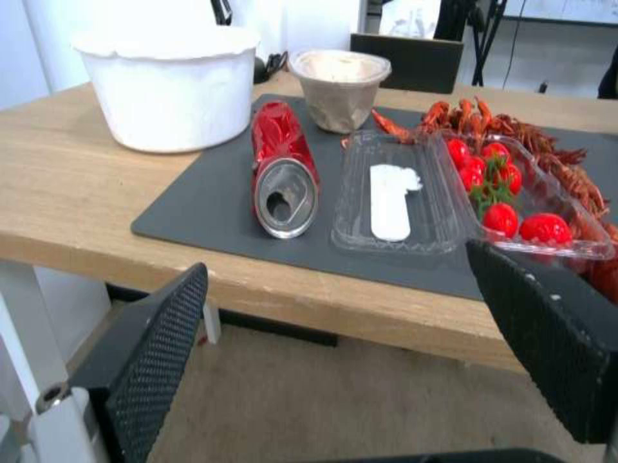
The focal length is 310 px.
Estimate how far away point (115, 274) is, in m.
0.262
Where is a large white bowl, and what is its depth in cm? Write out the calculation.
Position in the image: (172, 90)
Edges: (96, 93), (252, 86)
Size in pixels = √((252 − 96)² + (93 − 86)²) = 156 px
Actual size ≈ 18.5 cm
Depth = focal length × actual size ÷ size in pixels = 310 × 18.5 ÷ 156 = 36.8 cm
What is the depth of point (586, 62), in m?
2.199
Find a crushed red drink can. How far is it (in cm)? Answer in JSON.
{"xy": [286, 181], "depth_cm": 25.9}
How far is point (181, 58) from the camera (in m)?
0.332
